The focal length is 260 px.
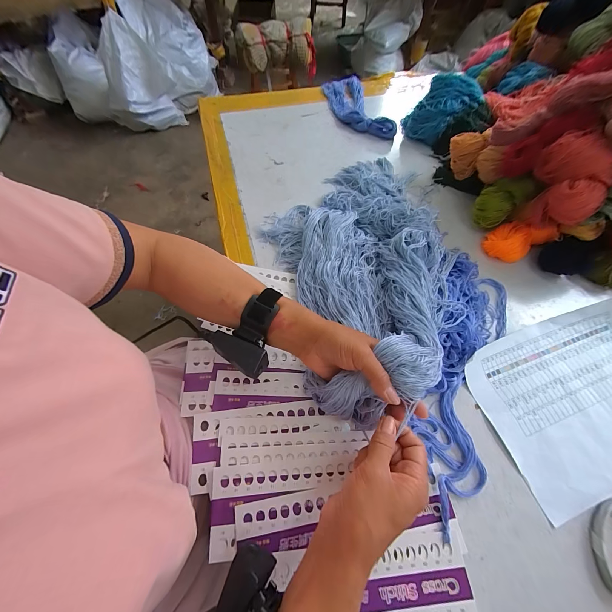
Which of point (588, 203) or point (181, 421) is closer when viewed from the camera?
point (181, 421)

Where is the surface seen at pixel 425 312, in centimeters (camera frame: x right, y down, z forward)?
(16.1, 0.8, 35.0)

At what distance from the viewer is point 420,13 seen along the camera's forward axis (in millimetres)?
1735

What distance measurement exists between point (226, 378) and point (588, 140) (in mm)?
606

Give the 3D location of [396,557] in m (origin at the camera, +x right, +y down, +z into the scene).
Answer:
(0.096, 0.268, 0.276)

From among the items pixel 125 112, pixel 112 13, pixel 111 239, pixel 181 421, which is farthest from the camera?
pixel 125 112

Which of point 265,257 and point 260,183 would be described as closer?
point 265,257

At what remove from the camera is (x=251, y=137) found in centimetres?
62.3

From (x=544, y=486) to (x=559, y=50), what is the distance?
90.3cm

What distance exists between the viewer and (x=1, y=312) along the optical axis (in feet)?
0.475

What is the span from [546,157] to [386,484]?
518 millimetres

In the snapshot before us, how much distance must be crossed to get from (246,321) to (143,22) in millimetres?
2291

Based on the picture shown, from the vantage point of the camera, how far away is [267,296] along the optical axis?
12.17 inches

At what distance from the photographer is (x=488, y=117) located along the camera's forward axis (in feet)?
1.843

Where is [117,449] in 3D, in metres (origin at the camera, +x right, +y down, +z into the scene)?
(-0.131, 0.100, 0.180)

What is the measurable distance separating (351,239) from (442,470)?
349 millimetres

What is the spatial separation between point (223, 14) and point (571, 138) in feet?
8.561

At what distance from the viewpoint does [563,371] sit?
1.241ft

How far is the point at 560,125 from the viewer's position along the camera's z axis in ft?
1.270

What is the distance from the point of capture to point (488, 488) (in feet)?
1.014

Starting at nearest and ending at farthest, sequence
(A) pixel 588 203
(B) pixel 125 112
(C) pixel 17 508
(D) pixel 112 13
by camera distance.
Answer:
(C) pixel 17 508 < (A) pixel 588 203 < (D) pixel 112 13 < (B) pixel 125 112

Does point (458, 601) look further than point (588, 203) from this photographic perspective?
No

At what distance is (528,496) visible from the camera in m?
0.306
